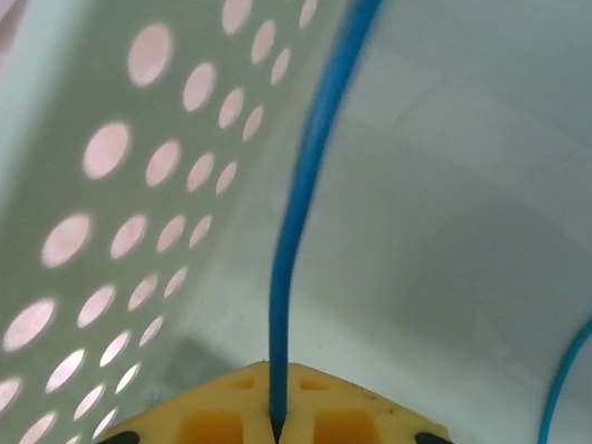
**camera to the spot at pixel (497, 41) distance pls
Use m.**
I'd estimate 0.114 m.

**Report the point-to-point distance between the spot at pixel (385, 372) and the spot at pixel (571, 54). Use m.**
0.095 m or so.

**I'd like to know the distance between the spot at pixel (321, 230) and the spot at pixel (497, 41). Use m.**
Just about 0.067 m.

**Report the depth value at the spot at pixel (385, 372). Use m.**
Maybe 0.122 m.

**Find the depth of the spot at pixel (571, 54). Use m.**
Looks like 0.111 m.

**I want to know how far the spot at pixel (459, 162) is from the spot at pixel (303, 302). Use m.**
Around 0.057 m, point to point.

